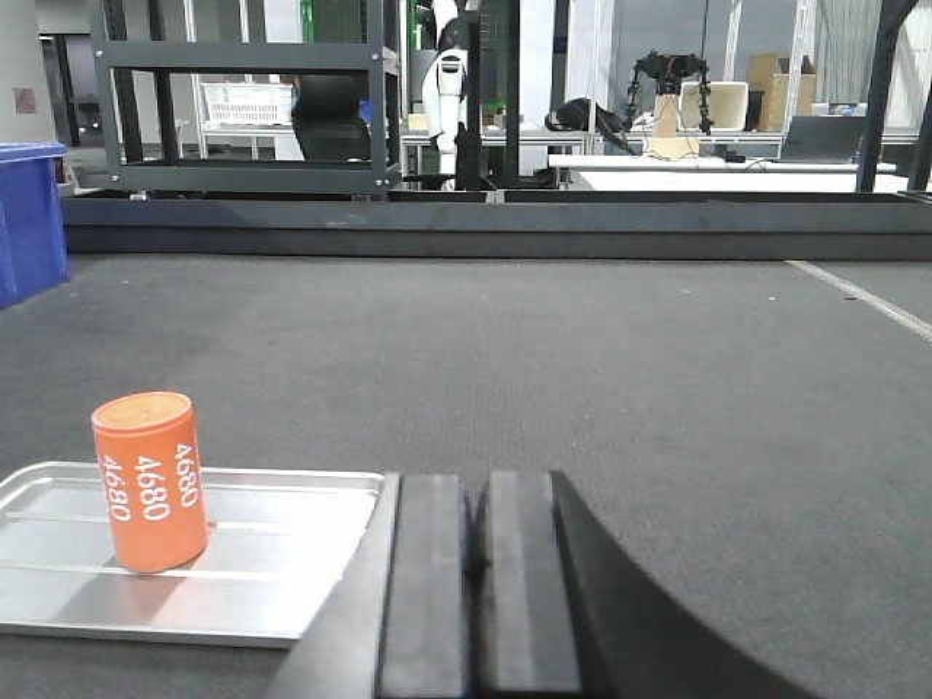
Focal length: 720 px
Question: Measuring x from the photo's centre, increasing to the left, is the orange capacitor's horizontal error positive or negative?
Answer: Positive.

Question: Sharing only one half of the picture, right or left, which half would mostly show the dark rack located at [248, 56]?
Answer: Left.

